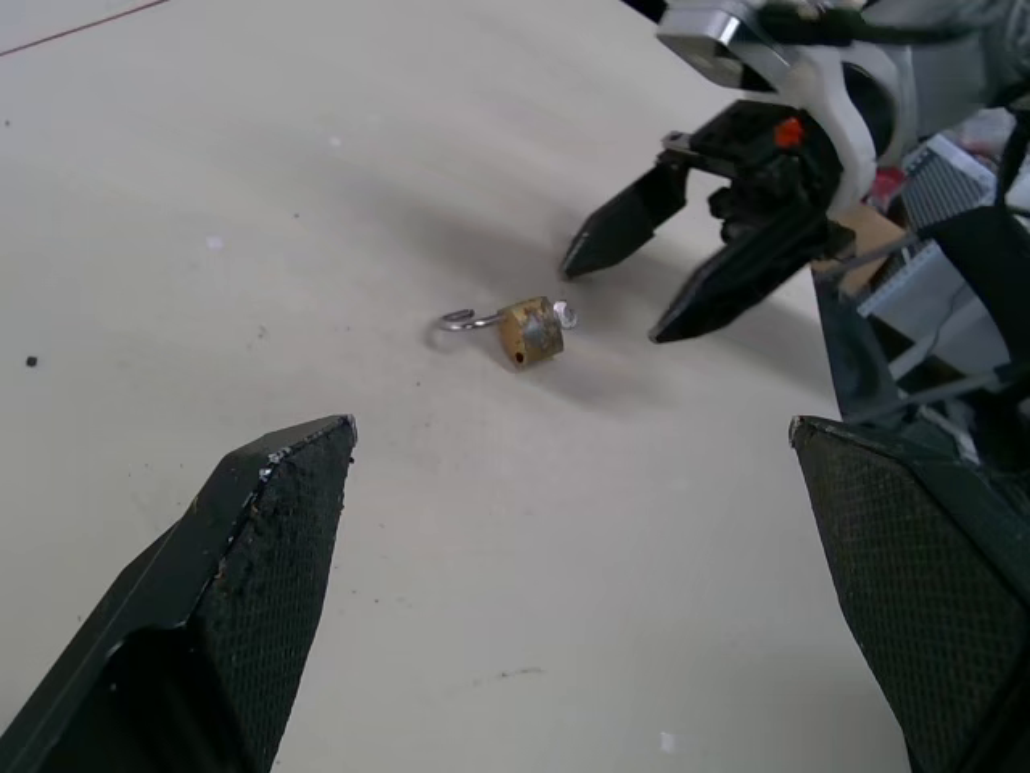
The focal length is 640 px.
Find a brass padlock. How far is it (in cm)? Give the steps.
Pixel: (531, 322)
Opposite edges: (506, 307), (515, 366)
Apparent span = sqrt((515 - 506)^2 + (366 - 307)^2) = 60 px
Physical span: about 2.3 cm
Distance = focal length * physical span / apparent span = 640 * 2.3 / 60 = 24.5 cm
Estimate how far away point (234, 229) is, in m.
0.211
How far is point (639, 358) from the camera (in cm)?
27.0
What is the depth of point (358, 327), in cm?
21.0
